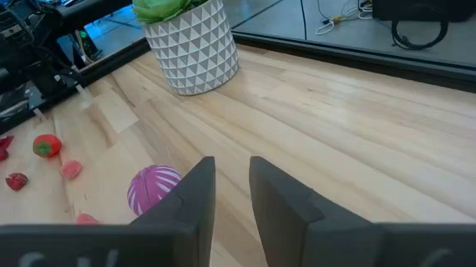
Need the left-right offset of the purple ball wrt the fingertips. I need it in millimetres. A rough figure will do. Left: 60 millimeters
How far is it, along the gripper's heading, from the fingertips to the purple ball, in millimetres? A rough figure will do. 124 millimeters
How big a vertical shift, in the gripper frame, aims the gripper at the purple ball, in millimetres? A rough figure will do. Down: 88 millimeters
